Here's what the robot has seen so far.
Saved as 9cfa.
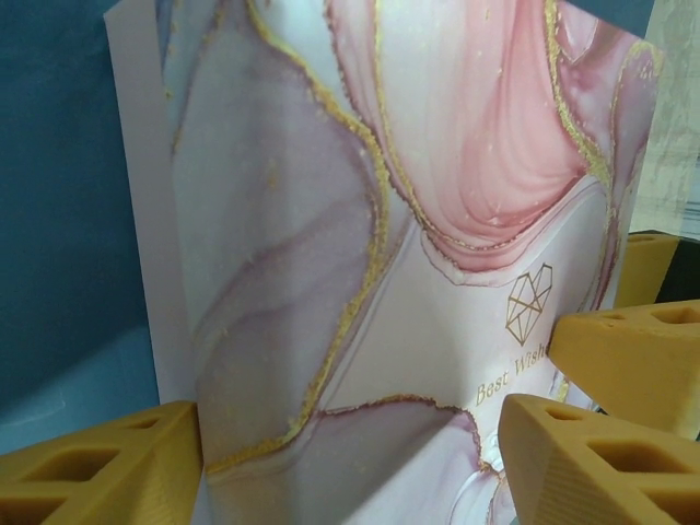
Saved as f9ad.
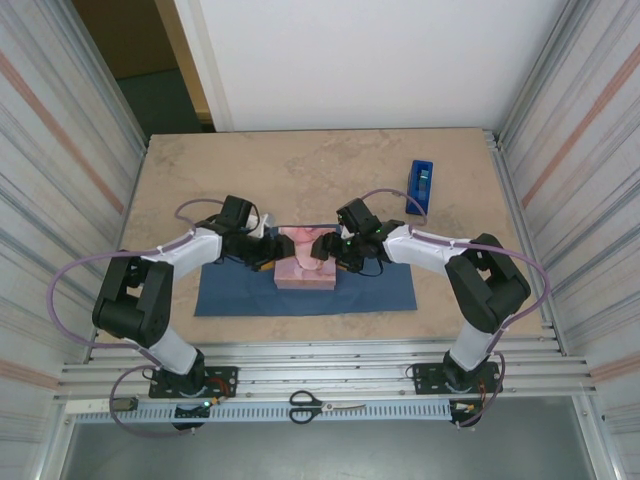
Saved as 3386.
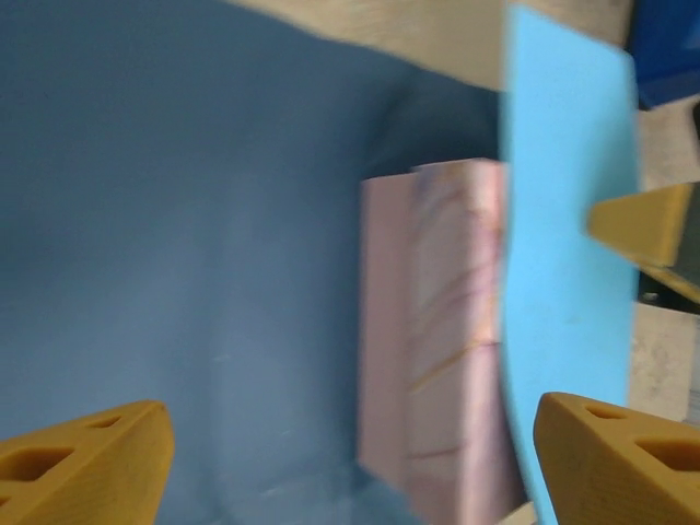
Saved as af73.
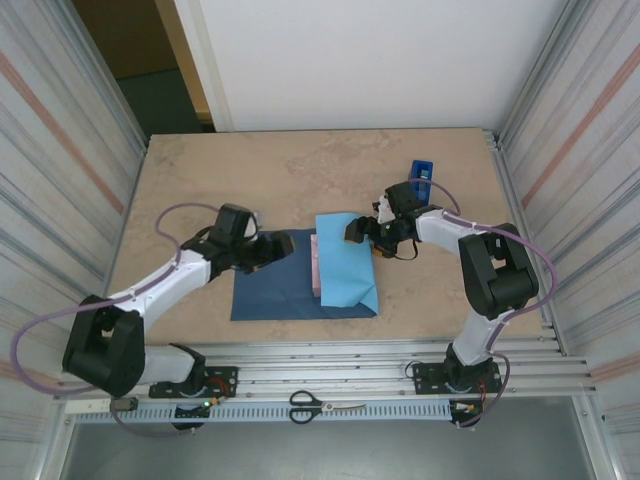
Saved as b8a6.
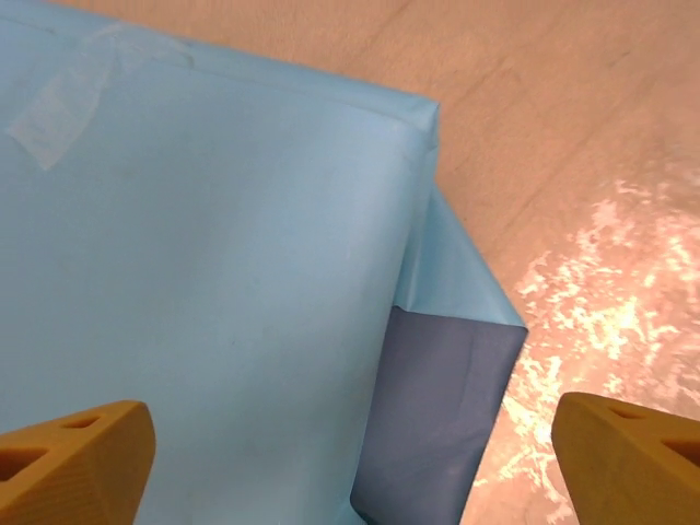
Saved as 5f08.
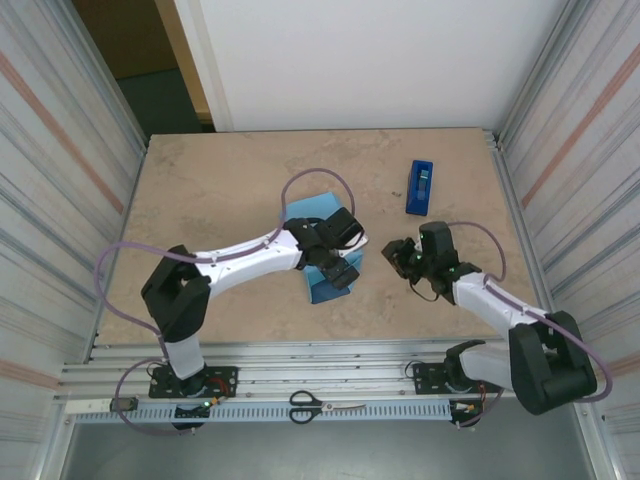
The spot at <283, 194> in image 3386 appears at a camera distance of 185 millimeters.
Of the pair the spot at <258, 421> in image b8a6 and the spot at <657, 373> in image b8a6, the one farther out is the spot at <657, 373> in image b8a6.
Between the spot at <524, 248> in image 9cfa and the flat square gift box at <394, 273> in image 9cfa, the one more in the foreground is the flat square gift box at <394, 273> in image 9cfa.
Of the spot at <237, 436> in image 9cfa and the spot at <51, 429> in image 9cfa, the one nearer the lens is the spot at <237, 436> in image 9cfa.
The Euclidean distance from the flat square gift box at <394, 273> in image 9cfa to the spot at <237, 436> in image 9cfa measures 37 millimeters.
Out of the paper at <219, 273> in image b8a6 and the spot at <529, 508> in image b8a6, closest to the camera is the paper at <219, 273> in image b8a6.
